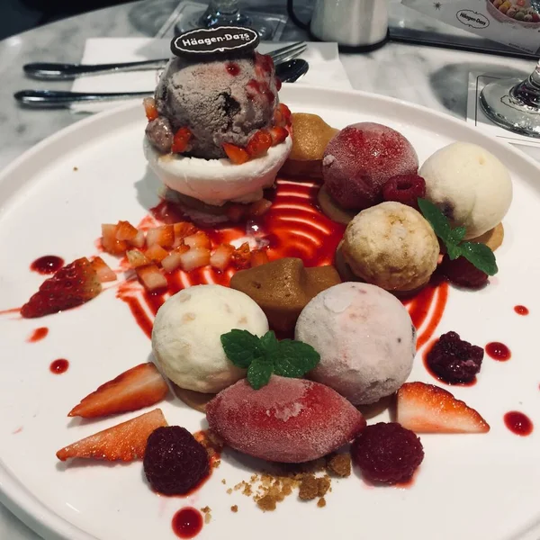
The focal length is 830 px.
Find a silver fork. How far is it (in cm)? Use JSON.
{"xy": [130, 66], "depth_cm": 48.8}
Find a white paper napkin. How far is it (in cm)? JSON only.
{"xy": [160, 49], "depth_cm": 52.7}
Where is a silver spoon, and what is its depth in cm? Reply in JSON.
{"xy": [86, 96], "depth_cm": 46.6}
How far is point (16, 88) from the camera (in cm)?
49.7
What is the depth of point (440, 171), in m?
0.369
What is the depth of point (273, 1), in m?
0.609
